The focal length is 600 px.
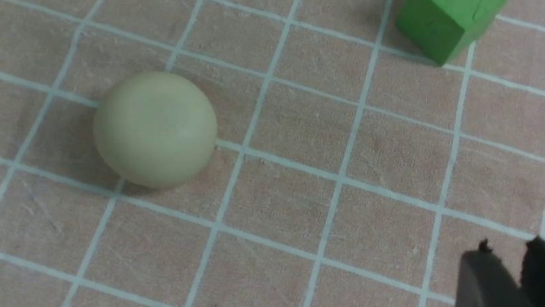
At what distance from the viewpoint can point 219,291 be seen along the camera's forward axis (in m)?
0.26

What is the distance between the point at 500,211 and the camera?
0.29 metres

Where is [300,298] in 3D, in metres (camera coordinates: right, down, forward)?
(0.012, 0.064, 0.264)

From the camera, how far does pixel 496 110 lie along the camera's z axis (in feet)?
1.02

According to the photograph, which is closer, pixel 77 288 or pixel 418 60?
pixel 77 288

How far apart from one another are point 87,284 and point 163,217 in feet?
0.14

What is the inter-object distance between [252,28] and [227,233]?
0.375 feet

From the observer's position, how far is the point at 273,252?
272 millimetres

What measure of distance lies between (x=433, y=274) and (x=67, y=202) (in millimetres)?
170

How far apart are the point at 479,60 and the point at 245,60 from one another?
124 millimetres

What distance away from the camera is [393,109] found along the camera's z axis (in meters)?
0.31

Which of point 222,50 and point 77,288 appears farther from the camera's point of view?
point 222,50

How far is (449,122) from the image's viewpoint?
0.30 meters

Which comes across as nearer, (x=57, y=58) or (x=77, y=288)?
(x=77, y=288)

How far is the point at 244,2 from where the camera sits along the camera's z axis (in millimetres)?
327

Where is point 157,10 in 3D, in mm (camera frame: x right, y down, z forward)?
(-62, -77, 321)

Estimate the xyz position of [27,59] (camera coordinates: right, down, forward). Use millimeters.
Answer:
(-125, -48, 304)

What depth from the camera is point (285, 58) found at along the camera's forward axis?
0.31 metres

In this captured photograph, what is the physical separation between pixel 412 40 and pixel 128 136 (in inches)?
6.36

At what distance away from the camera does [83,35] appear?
311mm

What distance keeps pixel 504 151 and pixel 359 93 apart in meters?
0.08
